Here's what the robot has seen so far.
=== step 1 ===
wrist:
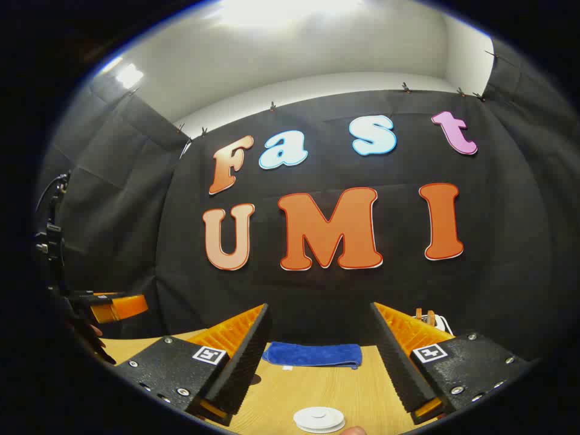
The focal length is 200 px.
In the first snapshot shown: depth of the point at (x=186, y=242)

834 millimetres

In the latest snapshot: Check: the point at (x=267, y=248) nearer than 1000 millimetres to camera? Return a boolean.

True

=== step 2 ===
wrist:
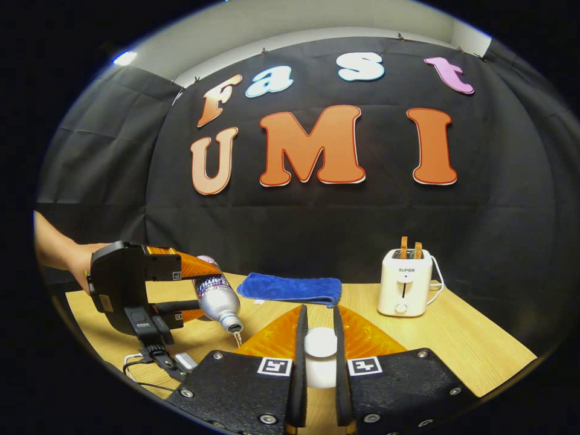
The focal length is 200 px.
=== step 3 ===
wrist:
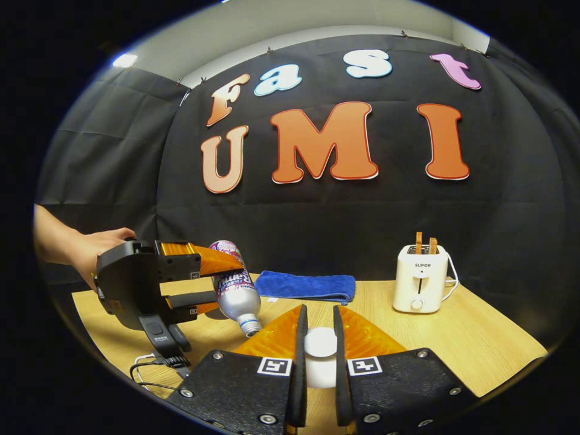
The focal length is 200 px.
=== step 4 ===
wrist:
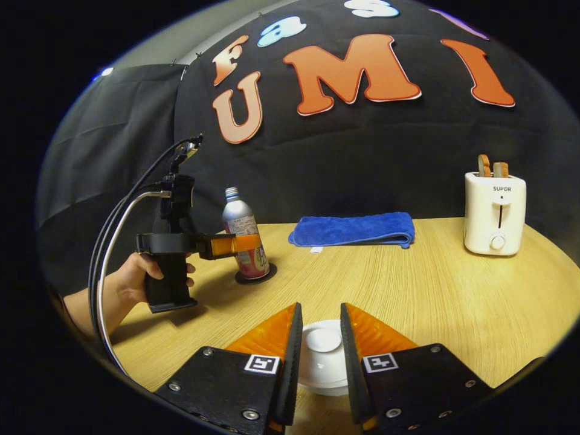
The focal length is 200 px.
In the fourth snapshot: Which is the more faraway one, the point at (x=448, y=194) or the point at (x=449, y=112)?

The point at (x=448, y=194)

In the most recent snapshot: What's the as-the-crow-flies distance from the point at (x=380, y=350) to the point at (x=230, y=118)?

792 millimetres

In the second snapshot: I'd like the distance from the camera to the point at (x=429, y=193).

450 millimetres

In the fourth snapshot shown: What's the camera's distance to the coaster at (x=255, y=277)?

348 millimetres

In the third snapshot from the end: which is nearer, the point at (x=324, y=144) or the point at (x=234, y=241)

The point at (x=324, y=144)

